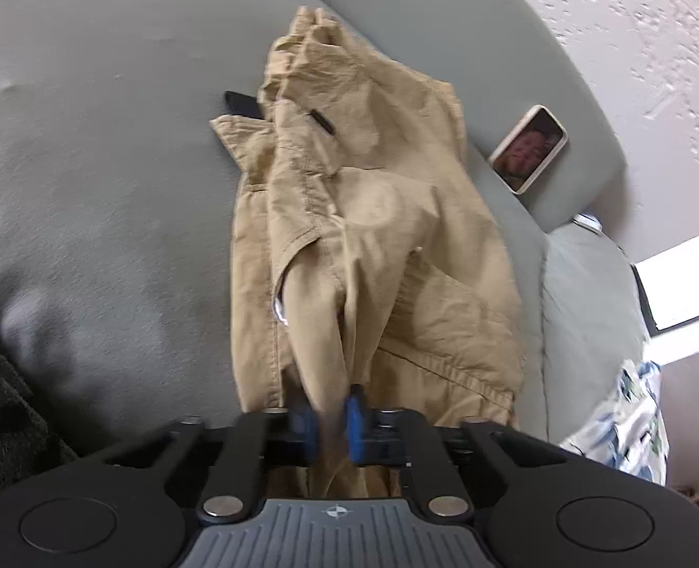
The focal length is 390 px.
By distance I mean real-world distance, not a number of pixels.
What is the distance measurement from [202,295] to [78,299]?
62mm

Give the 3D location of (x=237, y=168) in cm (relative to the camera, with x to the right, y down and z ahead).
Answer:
(-6.9, -7.3, 22.6)

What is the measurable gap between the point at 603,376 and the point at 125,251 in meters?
0.60

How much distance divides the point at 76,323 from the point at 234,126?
5.83 inches

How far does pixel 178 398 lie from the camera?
6.10 inches

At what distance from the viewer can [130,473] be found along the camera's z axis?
60 millimetres

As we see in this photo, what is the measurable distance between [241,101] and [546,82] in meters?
0.57

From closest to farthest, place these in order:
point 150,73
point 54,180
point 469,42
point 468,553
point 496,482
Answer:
point 468,553
point 496,482
point 54,180
point 150,73
point 469,42

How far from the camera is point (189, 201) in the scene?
193mm

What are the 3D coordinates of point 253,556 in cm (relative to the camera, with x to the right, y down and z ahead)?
(-1.4, 4.0, 4.5)

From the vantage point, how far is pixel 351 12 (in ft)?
1.70

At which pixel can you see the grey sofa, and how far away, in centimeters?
(75, 146), 15.3 centimeters

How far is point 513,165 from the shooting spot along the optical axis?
633 mm

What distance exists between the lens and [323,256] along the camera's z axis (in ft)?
0.49

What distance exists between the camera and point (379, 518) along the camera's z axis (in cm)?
5.6

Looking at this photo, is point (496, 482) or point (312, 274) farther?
point (312, 274)

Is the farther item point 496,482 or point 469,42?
point 469,42

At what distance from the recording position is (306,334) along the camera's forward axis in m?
0.14
